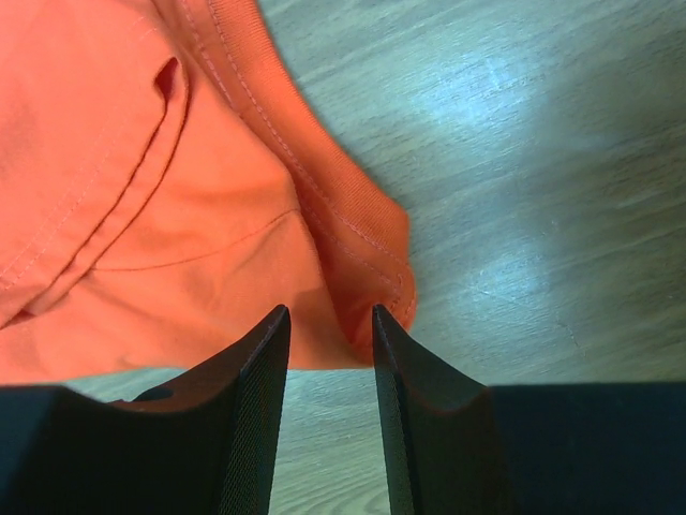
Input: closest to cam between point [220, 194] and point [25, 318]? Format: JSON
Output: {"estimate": "point [220, 194]"}
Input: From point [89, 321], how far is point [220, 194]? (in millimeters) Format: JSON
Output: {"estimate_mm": 94}
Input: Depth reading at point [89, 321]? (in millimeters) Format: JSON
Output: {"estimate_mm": 198}
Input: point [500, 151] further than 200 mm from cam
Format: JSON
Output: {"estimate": false}
